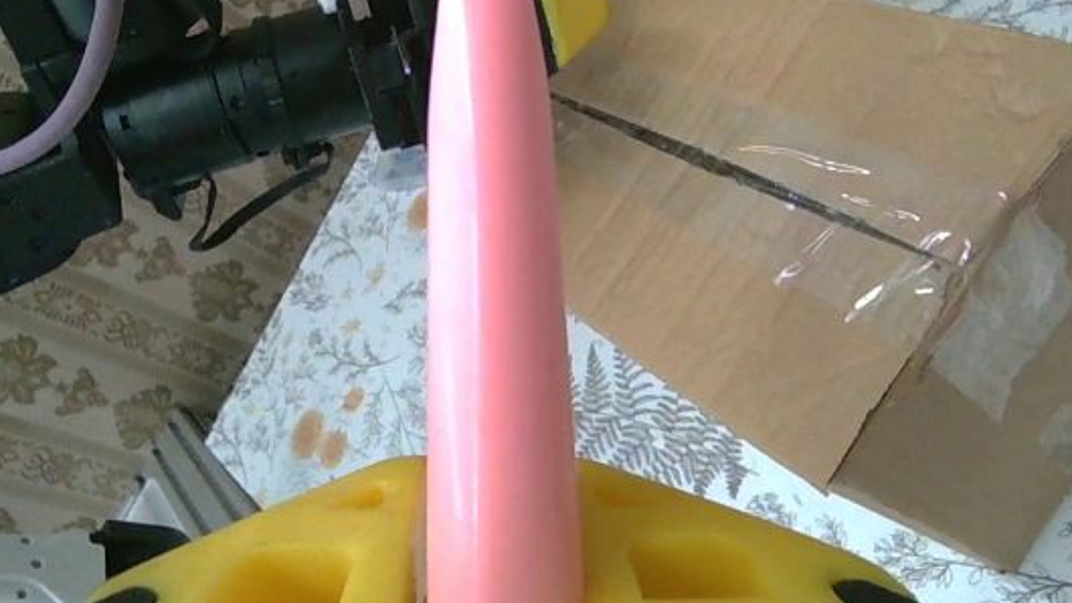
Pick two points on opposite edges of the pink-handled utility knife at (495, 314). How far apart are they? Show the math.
Physical span ≈ 1.1 cm
Edges: (427, 317), (565, 311)
Span in pixels = √((565 - 427)² + (317 - 311)²) = 138 px
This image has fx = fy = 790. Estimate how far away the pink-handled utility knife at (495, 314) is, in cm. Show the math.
Depth = focal length × physical span / span in pixels = 790 × 1.1 / 138 = 6.3 cm
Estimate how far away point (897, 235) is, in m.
0.21
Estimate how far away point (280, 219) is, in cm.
82.7
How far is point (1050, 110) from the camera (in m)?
0.20
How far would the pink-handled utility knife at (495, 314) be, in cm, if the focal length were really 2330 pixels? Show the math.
Depth = focal length × physical span / span in pixels = 2330 × 1.1 / 138 = 18.6 cm
